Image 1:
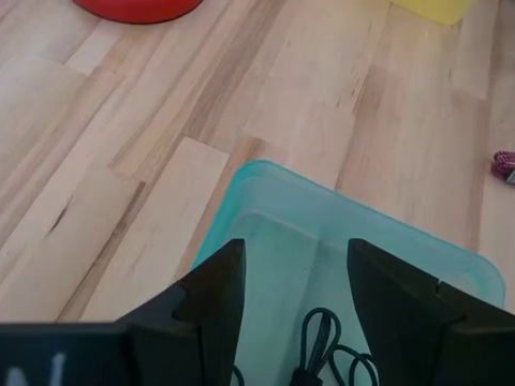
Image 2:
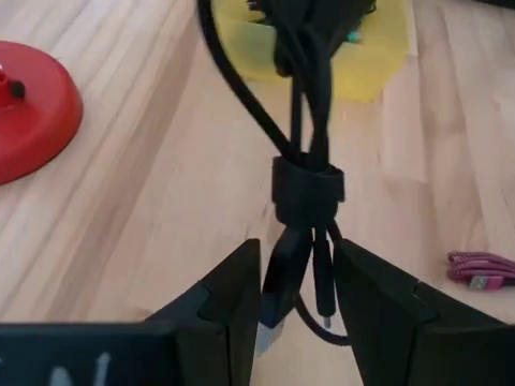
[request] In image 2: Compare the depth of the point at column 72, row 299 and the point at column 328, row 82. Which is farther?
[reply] The point at column 72, row 299.
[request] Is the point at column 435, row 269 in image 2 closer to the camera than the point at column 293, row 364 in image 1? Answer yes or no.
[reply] No.
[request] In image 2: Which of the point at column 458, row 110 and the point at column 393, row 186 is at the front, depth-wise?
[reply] The point at column 393, row 186.
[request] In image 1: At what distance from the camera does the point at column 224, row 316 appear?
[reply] Roughly 0.075m.
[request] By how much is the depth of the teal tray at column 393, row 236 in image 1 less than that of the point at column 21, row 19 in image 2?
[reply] 0.145m.
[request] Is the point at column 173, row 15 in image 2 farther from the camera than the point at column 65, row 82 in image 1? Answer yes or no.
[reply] Yes.
